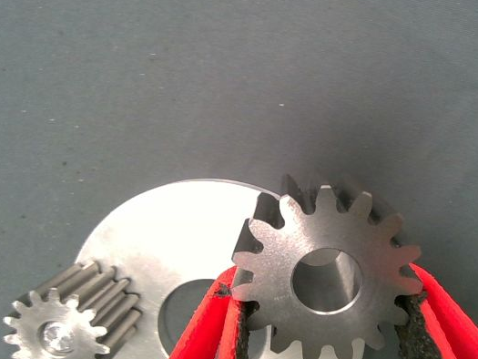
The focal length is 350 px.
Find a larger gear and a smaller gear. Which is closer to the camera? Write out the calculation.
Larger gear: at (314, 238), depth ≈ 7.3 cm
Smaller gear: at (71, 323), depth ≈ 13.3 cm
Compare the depths: 7.3 < 13.3
Closer to the camera: larger gear
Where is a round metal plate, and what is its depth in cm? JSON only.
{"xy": [168, 238], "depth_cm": 15.4}
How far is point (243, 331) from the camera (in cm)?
7.3
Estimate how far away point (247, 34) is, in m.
0.15
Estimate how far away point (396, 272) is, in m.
0.07
